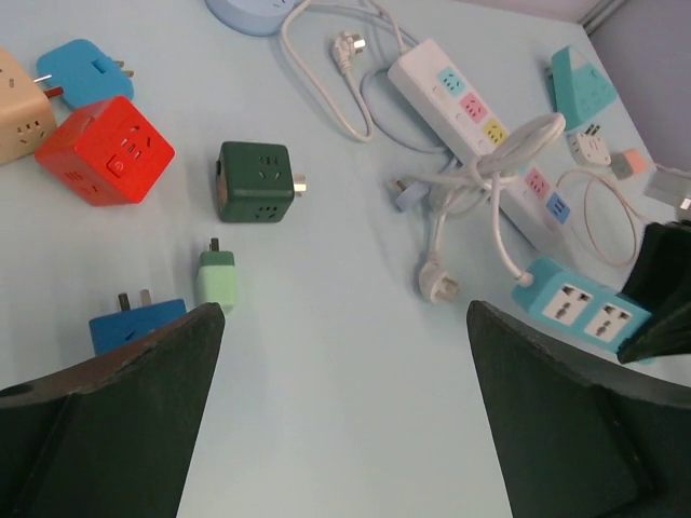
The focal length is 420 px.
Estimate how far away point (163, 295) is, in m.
0.34
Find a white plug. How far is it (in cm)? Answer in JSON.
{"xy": [588, 150], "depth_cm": 64.2}
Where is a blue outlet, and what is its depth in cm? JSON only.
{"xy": [447, 76], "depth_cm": 51.1}
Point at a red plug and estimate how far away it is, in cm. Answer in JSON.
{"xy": [106, 151], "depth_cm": 29.2}
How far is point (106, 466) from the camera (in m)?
0.08
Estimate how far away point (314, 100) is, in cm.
47.4
